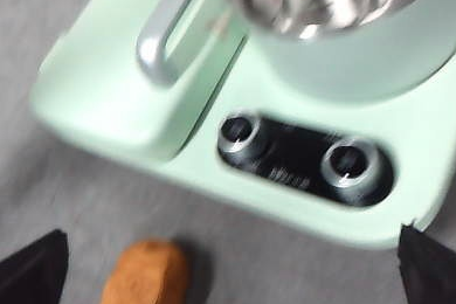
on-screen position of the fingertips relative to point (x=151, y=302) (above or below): above
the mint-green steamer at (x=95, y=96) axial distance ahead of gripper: 31 centimetres
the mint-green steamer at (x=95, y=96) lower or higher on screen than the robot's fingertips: higher
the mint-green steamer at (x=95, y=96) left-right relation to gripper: left
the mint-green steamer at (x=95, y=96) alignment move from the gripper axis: 11 centimetres left; 7 centimetres down
